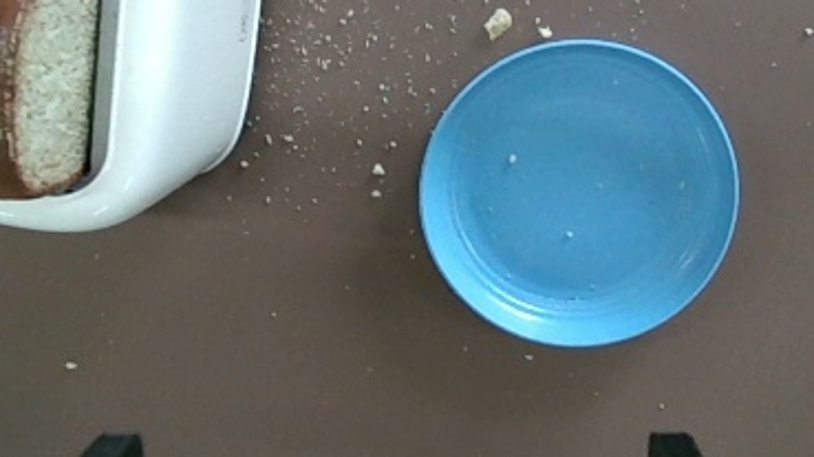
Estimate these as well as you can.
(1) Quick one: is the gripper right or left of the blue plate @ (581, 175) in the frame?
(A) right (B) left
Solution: (B)
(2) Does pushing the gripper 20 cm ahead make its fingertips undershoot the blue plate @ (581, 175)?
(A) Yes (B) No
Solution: (A)
